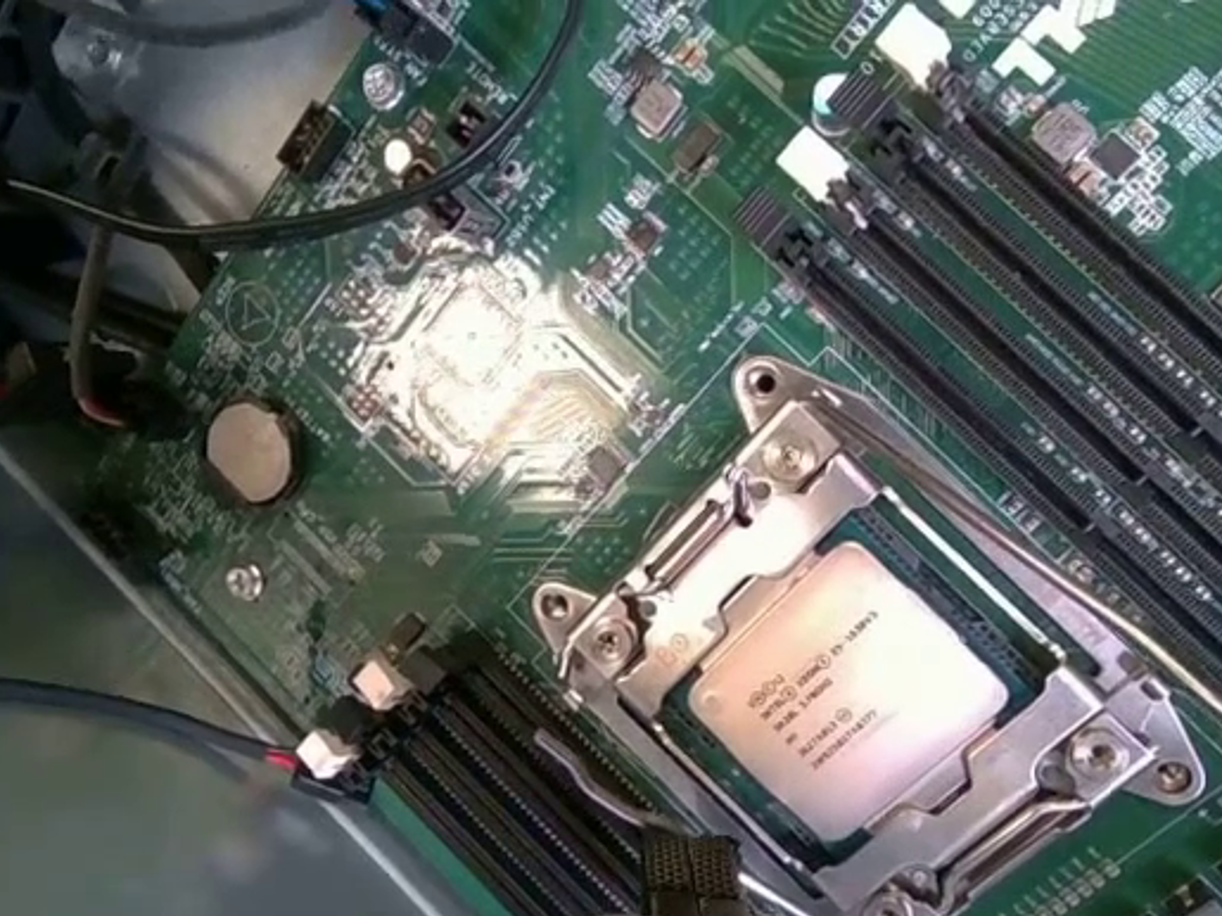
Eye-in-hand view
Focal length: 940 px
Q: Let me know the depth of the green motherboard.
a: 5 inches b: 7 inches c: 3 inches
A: b
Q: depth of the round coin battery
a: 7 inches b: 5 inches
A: a
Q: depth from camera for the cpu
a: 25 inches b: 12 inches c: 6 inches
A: c
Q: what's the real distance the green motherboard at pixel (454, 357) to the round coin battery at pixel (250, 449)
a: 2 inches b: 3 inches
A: a
